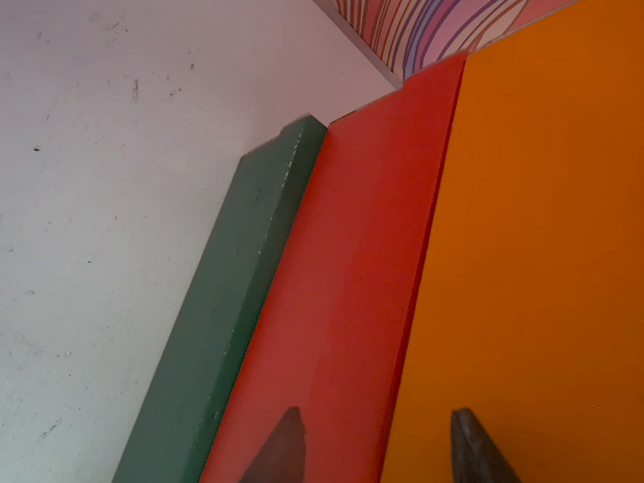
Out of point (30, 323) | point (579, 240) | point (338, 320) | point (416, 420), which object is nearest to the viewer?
point (579, 240)

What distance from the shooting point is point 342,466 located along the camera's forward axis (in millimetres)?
123

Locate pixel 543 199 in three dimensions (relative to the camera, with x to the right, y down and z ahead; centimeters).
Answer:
(7.2, -1.3, 10.1)

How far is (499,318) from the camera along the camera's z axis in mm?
99

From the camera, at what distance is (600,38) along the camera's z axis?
0.104 metres

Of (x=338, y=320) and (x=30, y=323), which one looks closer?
(x=338, y=320)

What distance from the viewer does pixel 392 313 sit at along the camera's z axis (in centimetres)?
13.2

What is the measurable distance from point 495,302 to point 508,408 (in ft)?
0.093

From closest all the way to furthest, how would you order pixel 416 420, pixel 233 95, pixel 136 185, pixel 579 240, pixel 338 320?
pixel 579 240, pixel 416 420, pixel 338 320, pixel 136 185, pixel 233 95

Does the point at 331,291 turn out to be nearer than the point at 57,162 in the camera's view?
Yes

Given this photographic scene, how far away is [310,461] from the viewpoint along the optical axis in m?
0.136

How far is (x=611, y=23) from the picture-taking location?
0.103 m

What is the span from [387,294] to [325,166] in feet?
0.383

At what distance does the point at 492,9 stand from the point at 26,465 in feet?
1.880

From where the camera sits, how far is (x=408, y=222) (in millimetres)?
144

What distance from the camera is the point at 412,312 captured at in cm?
12.7

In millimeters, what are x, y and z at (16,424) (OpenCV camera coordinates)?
(-189, 108, 250)

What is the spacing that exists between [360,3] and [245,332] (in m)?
0.414

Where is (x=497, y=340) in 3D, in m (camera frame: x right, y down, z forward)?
(0.053, 0.028, 0.097)

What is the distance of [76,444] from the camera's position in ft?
0.872

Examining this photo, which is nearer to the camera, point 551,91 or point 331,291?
point 551,91

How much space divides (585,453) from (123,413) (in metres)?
0.302

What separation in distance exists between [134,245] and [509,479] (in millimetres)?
292
